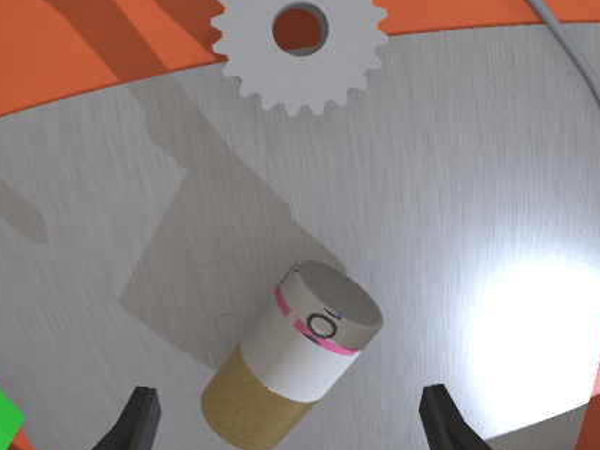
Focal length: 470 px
### What's the distance to the battery @ (289,355) from the camera position? Report lengths in millimetres.
130 mm

### i need the depth for the point at (330,85)
Report lengths in millimetres.
114 mm

### Give me the depth of the point at (68,235). Report lengths in millimetres.
148 mm

### Guess how far the point at (189,150) is from the lens. Report lengths in millimetres.
139 mm

### Now determine: the point at (179,350) or the point at (78,95), which is farther from the camera?
the point at (179,350)

